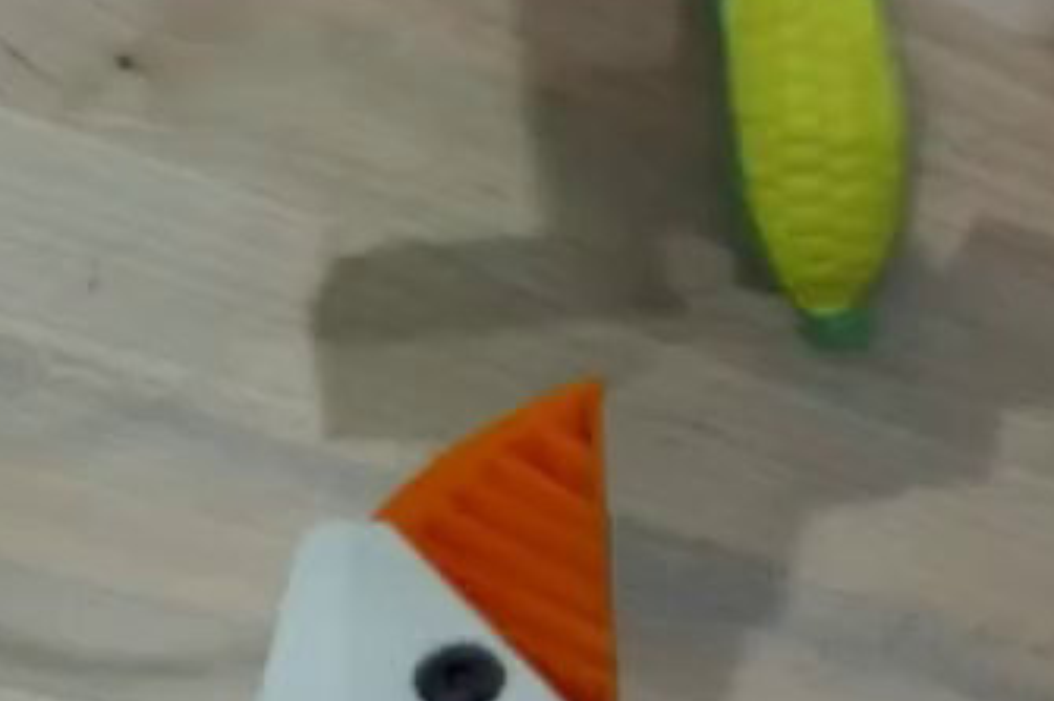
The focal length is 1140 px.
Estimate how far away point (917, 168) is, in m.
0.258
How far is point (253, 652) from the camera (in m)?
0.269
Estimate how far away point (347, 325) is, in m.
0.249
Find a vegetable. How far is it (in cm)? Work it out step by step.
Position in the image: (819, 102)
Edges: (727, 116), (905, 97)
Size in the image = sqrt((905 - 727)**2 + (116 - 97)**2) = 179 px
True size ~ 3.5 cm
Distance = focal length * true size / size in the image = 1140 * 3.5 / 179 = 22.3 cm
